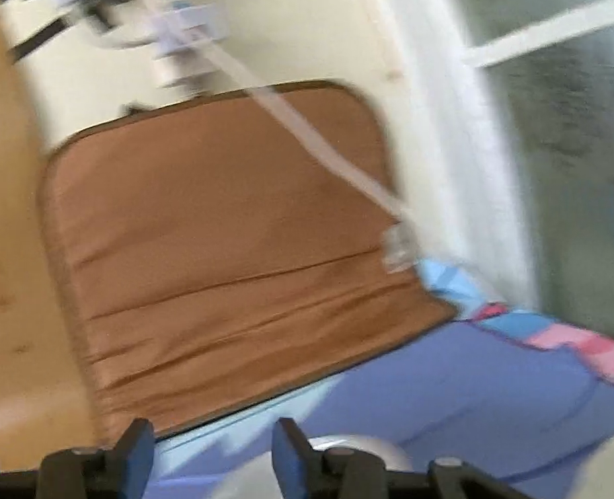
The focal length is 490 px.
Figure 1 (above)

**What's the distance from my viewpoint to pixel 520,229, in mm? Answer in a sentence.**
The camera sees pixel 520,229 at a depth of 554 millimeters.

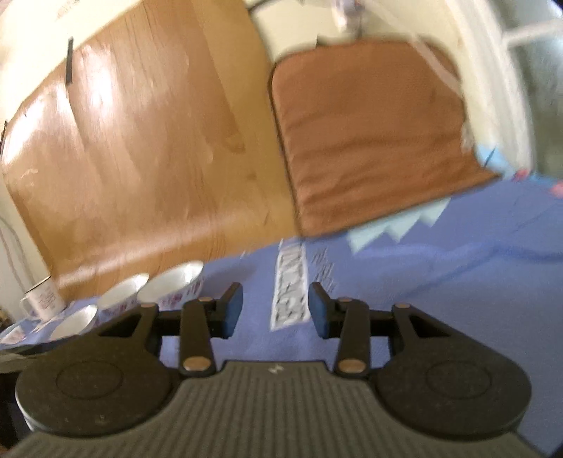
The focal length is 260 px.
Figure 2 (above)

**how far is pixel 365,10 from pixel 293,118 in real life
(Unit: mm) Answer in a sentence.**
The actual distance between pixel 293,118 and pixel 365,10 is close to 242 millimeters.

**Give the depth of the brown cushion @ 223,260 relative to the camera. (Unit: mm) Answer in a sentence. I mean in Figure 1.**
The camera sees the brown cushion @ 223,260 at a depth of 499 millimeters.

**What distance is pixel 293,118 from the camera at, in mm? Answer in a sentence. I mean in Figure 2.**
From the lens, pixel 293,118 is about 408 millimeters away.

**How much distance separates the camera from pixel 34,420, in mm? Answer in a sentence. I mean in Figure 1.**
The depth at pixel 34,420 is 447 millimeters.

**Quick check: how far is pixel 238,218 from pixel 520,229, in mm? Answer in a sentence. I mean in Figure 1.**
Measured point to point, pixel 238,218 and pixel 520,229 are 334 millimeters apart.

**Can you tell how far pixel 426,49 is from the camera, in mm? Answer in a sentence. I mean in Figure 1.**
Judging by eye, pixel 426,49 is 549 millimeters from the camera.

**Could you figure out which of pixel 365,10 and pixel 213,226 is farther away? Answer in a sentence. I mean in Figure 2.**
As for pixel 365,10 and pixel 213,226, the farther away is pixel 213,226.

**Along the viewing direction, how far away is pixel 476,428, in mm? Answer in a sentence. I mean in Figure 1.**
Measured from the camera, pixel 476,428 is 270 millimeters away.

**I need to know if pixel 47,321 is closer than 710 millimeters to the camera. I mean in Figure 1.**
Yes

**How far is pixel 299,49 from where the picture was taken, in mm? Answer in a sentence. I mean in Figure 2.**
The distance from the camera to pixel 299,49 comes out to 375 millimeters.

